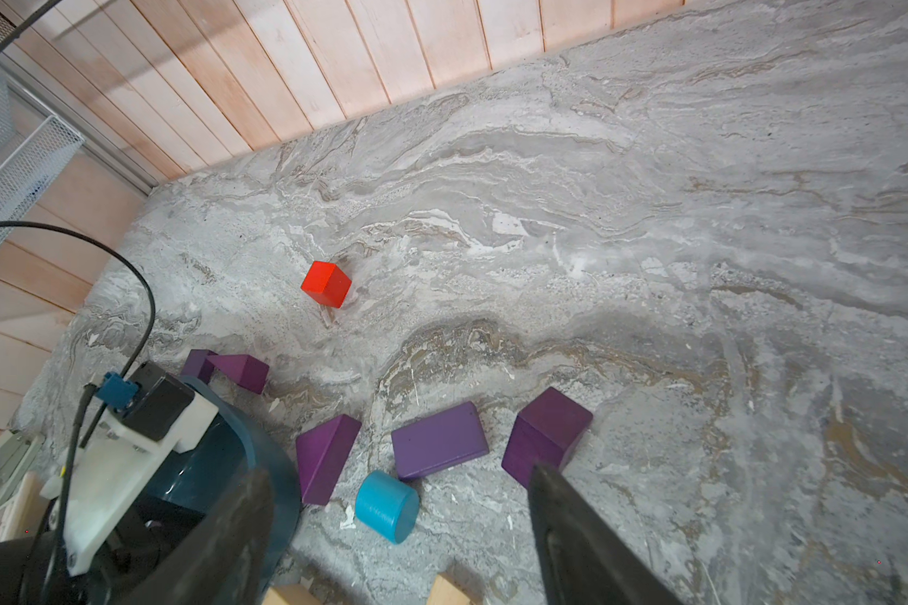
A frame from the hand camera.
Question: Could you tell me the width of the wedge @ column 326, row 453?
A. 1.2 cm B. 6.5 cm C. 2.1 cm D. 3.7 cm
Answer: D

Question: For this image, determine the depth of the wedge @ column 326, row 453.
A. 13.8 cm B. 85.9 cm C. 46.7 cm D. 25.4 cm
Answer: D

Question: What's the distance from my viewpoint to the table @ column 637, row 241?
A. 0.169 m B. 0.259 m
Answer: B

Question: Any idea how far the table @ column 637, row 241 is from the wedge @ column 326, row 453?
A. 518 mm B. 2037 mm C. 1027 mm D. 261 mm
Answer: D

